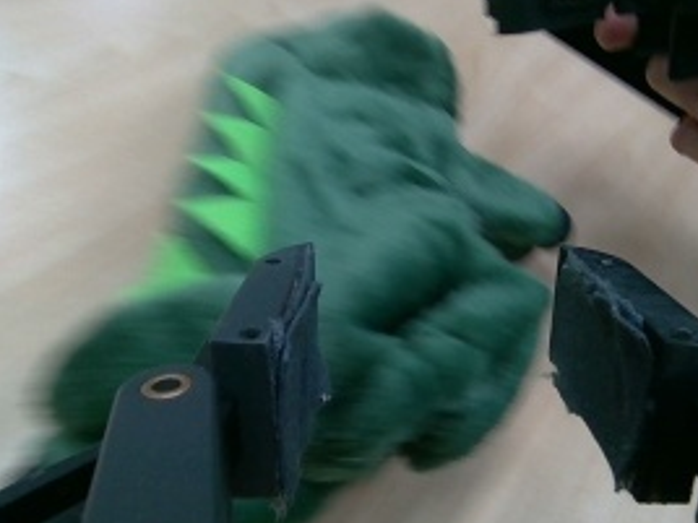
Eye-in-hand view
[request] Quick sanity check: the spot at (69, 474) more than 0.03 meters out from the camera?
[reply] Yep.
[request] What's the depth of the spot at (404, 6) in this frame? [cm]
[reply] Depth: 42.9 centimeters.
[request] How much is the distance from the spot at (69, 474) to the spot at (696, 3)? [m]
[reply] About 0.219 meters, straight-line.
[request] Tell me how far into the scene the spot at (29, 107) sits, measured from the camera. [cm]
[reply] Maybe 25.0 centimeters.
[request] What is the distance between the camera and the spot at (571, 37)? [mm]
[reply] 493 millimeters, roughly.
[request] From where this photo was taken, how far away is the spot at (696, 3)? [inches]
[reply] 7.2 inches from the camera.
